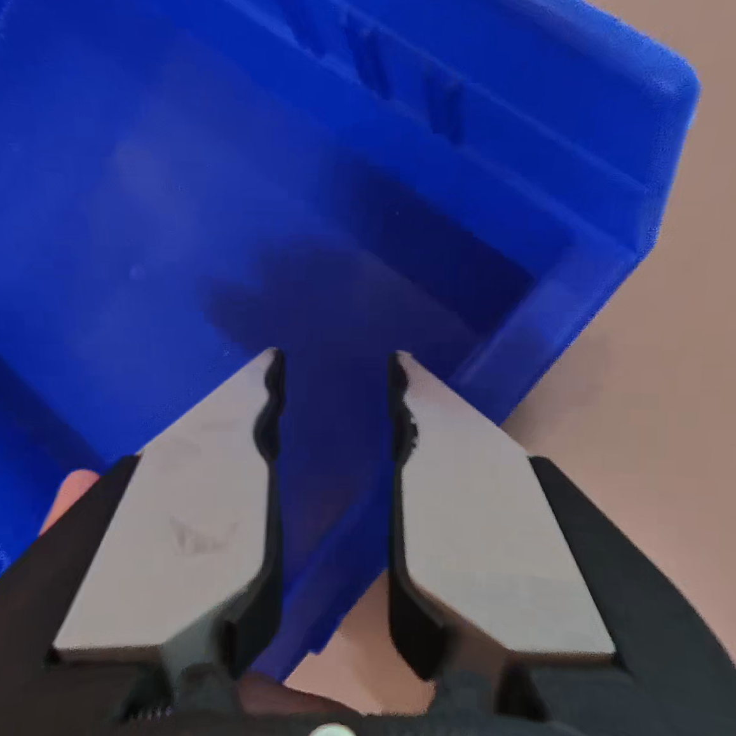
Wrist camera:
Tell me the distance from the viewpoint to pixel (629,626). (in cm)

6.6

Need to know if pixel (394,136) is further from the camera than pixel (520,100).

yes

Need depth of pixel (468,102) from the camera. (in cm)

11.3

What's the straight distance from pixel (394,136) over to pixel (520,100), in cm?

6.2

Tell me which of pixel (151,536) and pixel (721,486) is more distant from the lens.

pixel (721,486)

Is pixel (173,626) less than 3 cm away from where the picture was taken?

no

